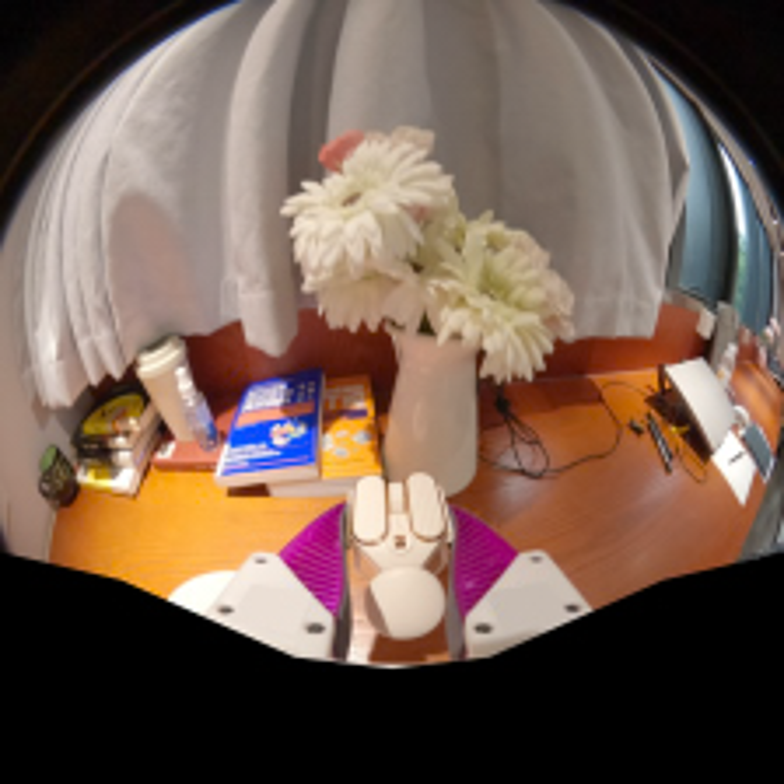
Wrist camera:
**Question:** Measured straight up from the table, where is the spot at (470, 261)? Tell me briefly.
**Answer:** Measured up from the table, the spot at (470, 261) is at 28.7 centimeters.

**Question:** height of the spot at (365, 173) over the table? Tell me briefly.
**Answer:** The spot at (365, 173) is 35.1 centimeters above the table.

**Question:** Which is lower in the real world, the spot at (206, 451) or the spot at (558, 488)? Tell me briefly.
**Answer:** Of the spot at (206, 451) and the spot at (558, 488), the spot at (558, 488) is lower.

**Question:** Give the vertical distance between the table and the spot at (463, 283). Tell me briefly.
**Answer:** The spot at (463, 283) is 27.5 centimeters above the table.

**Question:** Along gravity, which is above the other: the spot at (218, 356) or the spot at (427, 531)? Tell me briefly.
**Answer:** The one that's higher is the spot at (427, 531).

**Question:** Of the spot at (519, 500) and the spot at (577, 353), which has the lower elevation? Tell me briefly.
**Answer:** Of the spot at (519, 500) and the spot at (577, 353), the spot at (519, 500) is lower.

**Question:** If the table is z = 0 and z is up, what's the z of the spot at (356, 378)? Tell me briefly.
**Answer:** Measured up from the table, the spot at (356, 378) is at 4.5 centimeters.

